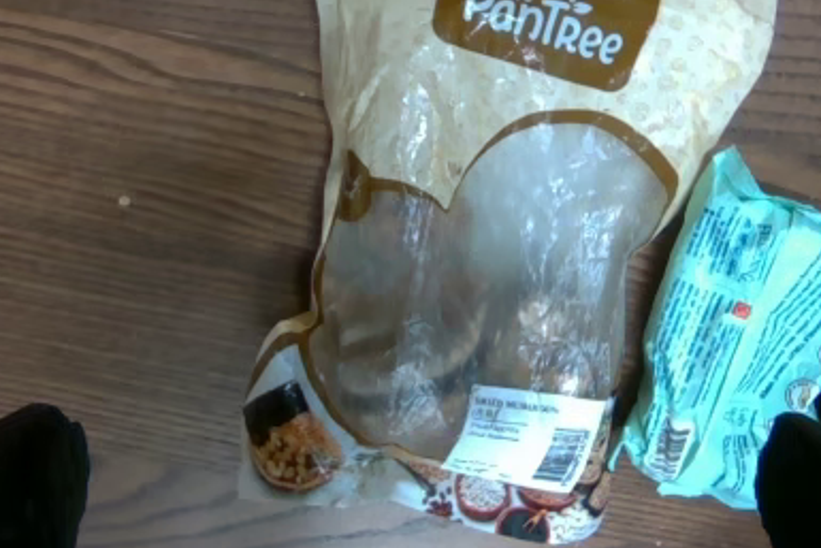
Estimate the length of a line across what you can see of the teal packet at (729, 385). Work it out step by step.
Actual span ≈ 11.2 cm
Endpoints: (675, 493), (817, 211)
Apparent span = √((817 − 675)² + (493 − 211)²) = 316 px
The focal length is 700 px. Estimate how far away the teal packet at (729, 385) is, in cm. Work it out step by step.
Depth = focal length × actual span ÷ apparent span = 700 × 11.2 ÷ 316 = 24.8 cm
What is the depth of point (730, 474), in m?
0.24
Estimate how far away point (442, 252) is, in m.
0.22
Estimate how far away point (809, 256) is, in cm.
22.1
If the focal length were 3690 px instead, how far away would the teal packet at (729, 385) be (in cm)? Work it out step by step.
Depth = focal length × actual span ÷ apparent span = 3690 × 11.2 ÷ 316 = 130.8 cm
